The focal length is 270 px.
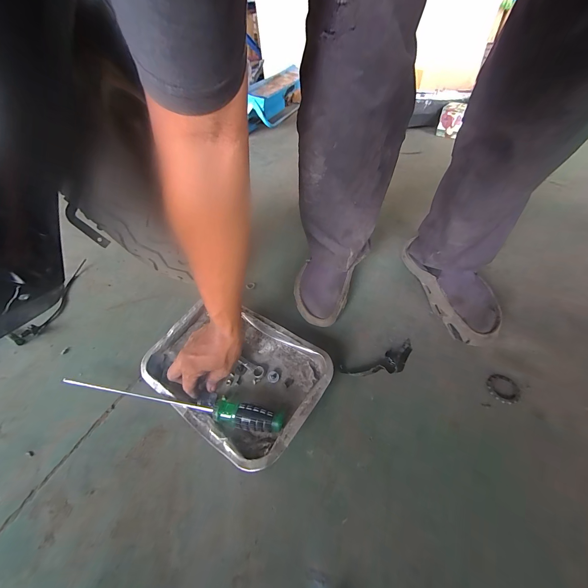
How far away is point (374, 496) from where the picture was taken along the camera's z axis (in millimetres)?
352

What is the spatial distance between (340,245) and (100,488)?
51.5 cm

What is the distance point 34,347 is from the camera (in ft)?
1.810

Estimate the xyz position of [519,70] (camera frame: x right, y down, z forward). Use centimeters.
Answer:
(24.7, -24.5, 29.2)

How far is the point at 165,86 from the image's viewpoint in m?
0.182

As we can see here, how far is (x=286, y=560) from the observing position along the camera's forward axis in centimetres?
31.6

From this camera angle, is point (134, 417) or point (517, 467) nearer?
point (517, 467)

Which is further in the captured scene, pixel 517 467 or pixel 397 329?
pixel 397 329

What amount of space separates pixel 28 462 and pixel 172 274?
1.157ft

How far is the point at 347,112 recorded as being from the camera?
0.853ft

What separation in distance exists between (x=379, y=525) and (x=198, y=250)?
1.303 ft

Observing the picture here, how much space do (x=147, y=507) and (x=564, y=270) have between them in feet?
2.934

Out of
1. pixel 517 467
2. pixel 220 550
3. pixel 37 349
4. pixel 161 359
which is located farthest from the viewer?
pixel 37 349

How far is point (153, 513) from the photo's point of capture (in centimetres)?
35.2

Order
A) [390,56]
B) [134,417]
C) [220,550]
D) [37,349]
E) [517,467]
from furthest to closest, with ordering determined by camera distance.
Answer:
[37,349] > [134,417] > [517,467] > [220,550] > [390,56]

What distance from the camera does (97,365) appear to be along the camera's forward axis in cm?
51.1

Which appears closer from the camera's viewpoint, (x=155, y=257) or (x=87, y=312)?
(x=155, y=257)

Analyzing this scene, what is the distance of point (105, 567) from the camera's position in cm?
31.7

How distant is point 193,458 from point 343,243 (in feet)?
1.356

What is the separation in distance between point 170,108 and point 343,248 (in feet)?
1.125

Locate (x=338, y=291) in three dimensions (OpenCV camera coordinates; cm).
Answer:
(8.9, -0.6, 53.2)

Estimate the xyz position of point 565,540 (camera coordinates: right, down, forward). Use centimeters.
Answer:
(31.3, 28.4, 30.8)

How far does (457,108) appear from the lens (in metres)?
1.056
